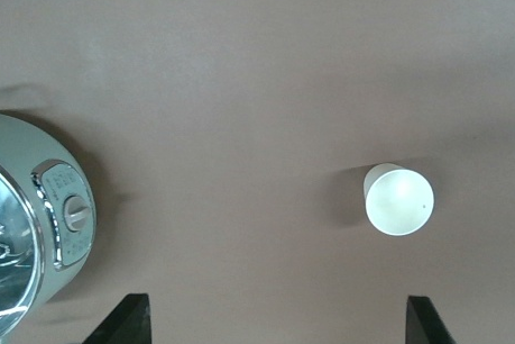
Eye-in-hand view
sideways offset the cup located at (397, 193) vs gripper 0.114 m to the right
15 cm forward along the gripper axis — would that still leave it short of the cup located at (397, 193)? yes
